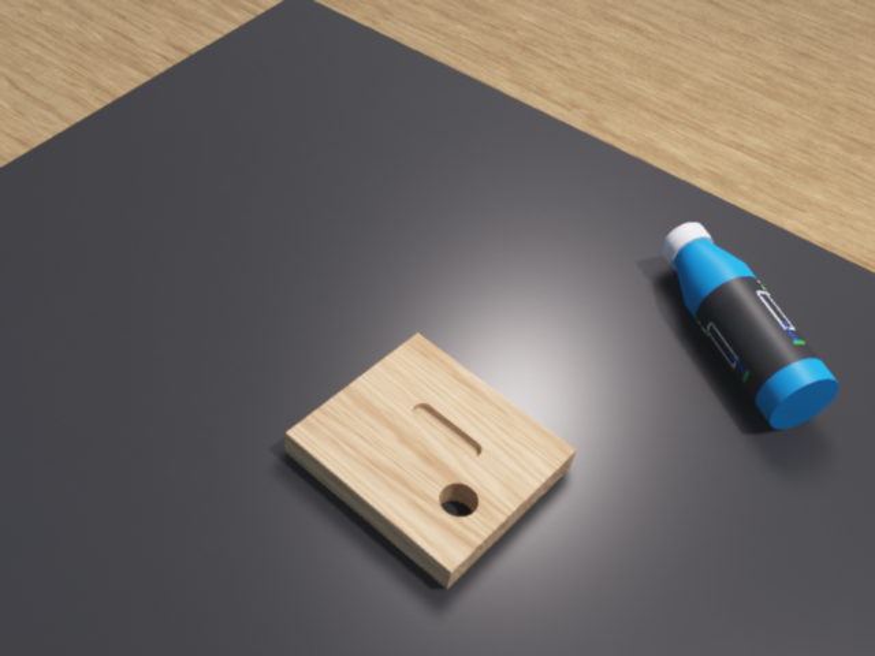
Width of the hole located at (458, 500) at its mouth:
2.0 cm
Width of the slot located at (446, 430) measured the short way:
1.2 cm
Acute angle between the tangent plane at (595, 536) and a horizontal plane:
0°
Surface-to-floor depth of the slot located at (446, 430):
0.4 cm
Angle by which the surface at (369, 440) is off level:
0°
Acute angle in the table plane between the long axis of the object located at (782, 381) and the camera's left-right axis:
69°
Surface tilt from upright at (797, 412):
0°
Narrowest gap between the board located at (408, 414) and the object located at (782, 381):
11.5 cm
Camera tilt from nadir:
43°
